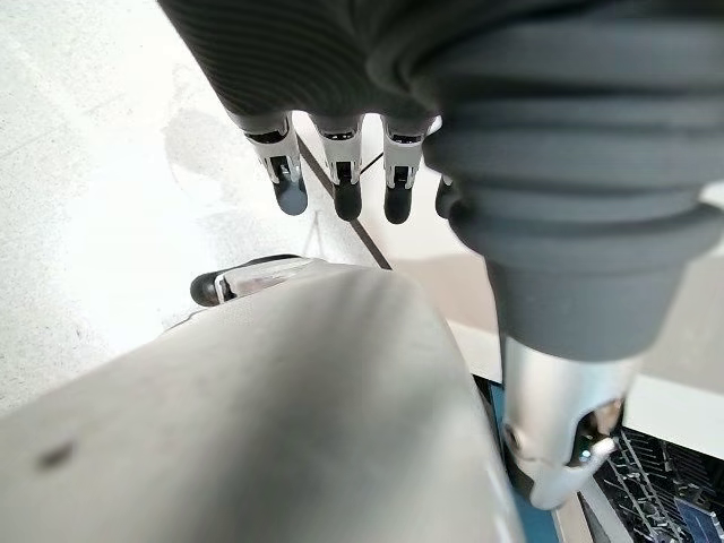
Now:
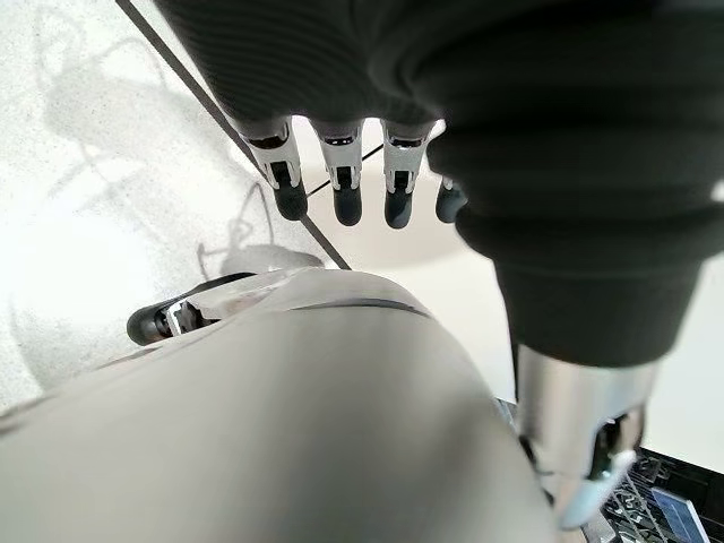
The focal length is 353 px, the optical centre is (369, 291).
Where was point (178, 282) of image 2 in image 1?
[233, 257]
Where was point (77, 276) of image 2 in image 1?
[155, 243]
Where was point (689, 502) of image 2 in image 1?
[713, 515]
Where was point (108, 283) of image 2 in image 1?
[178, 251]
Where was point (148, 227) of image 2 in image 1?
[215, 208]
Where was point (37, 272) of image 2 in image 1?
[125, 236]
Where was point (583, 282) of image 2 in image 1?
on the gripper
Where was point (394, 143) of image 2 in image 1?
on the gripper
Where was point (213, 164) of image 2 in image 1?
hidden
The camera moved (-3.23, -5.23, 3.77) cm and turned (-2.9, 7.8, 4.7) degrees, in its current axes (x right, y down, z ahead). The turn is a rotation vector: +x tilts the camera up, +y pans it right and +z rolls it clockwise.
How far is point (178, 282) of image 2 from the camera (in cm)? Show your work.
In image 1: (233, 257)
Lens distortion: small
With the camera's turn undone = (233, 257) rotated by (2.9, -7.8, -4.7) degrees = (170, 250)
Shift in y = 250 − 282 = -32 px
Pixels from centre = 250 − 291 = -41 px
Depth = (focal length × move down − pixels from centre × move ahead) / shift = (353 × (-5.23) − (-41) × 3.77) / (-32) = (-1846.19 − (-154.57)) / (-32) = -1691.62 / (-32) = 52.9 cm
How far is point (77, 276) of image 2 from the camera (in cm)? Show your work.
In image 1: (155, 243)
Lens distortion: small
With the camera's turn undone = (155, 243) rotated by (2.9, -7.8, -4.7) degrees = (76, 241)
Shift in y = 241 − 276 = -35 px
Pixels from centre = 241 − 291 = -50 px
Depth = (focal length × move down − pixels from centre × move ahead) / shift = (353 × (-5.23) − (-50) × 3.77) / (-35) = (-1846.19 − (-188.5)) / (-35) = -1657.69 / (-35) = 47.4 cm
